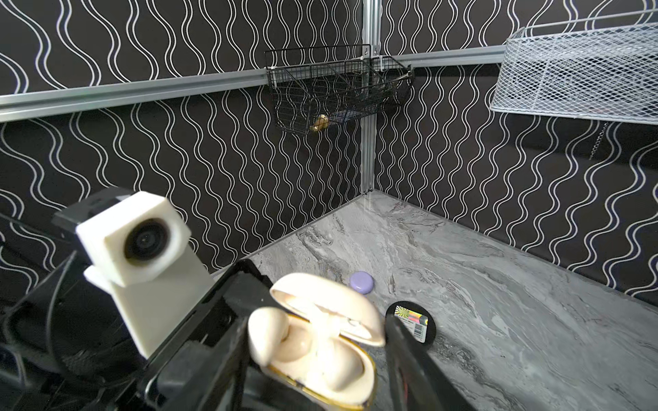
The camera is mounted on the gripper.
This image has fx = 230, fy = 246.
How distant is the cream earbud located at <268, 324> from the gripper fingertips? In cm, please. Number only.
2.2
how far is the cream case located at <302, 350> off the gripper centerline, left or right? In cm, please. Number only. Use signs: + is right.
-0.7
